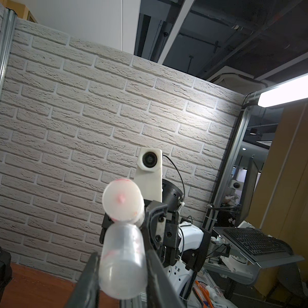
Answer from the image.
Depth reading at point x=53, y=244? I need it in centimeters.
around 68.1 cm

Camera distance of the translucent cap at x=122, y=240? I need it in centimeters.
around 8.5 cm

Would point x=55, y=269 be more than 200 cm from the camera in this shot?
no

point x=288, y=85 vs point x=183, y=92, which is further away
point x=183, y=92

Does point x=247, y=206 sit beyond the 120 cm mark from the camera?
no

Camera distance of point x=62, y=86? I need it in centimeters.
around 64.5 cm

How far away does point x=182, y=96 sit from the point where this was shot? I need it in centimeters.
around 73.3 cm

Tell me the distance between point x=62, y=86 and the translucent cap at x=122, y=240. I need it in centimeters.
around 72.4 cm

